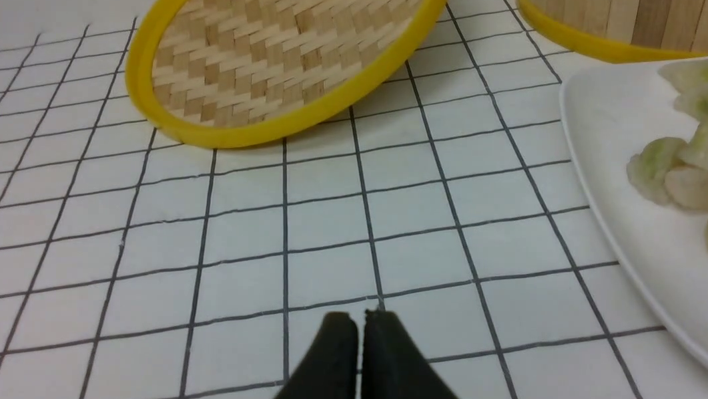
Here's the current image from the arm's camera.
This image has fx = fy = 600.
dist the spot at (181, 311) to the plate at (618, 111) (cm)?
=> 27.4
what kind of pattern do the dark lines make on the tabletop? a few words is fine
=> a grid of squares
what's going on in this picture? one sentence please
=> a dark gripper is over a white tiled surface with yellow-rimmed woven items at the back and a white plate holding some pale green pieces on the right.
Give me the depth of the spot at (553, 155). (Unit: cm)
=> 35.8
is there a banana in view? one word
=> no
